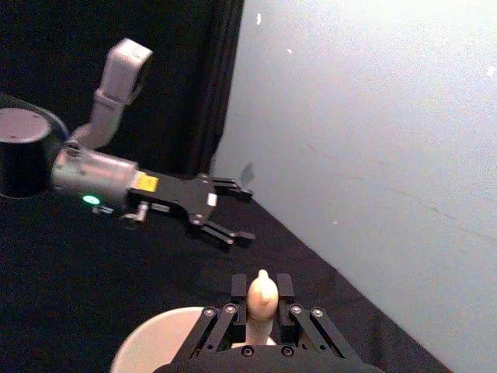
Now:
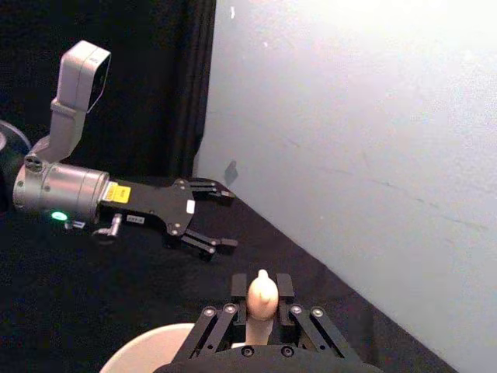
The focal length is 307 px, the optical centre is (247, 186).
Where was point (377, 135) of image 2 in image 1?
[395, 144]
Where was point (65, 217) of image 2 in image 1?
[97, 201]
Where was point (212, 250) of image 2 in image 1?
[230, 241]
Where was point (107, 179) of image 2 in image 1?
[136, 169]
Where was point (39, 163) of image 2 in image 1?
[78, 149]
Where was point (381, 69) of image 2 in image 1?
[403, 80]
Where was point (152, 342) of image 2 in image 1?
[171, 321]
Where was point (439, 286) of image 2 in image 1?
[449, 296]
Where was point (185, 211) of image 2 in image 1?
[206, 204]
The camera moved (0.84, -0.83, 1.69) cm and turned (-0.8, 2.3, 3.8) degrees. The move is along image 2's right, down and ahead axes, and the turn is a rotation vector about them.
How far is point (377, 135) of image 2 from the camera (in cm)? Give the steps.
Match in image 1: (395, 144)
Lens distortion: small
With the camera's turn undone = (395, 144) rotated by (0.8, -2.3, -3.8) degrees = (377, 131)
Parallax in y = 131 − 135 = -4 px, too small to triangulate
Depth by eye ≈ 45.9 cm
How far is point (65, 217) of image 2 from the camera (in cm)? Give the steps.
Match in image 1: (97, 201)
Lens distortion: small
With the camera's turn undone = (97, 201) rotated by (0.8, -2.3, -3.8) degrees = (83, 207)
Parallax in x = 83 − 65 = 18 px
Pixels from centre = 83 − 247 = -164 px
Depth = (focal length × move right − pixels from centre × move ahead) / parallax = (307 × 0.84 − (-164) × 1.69) / 18 = (257.88 − (-277.16)) / 18 = 535.04 / 18 = 29.7 cm
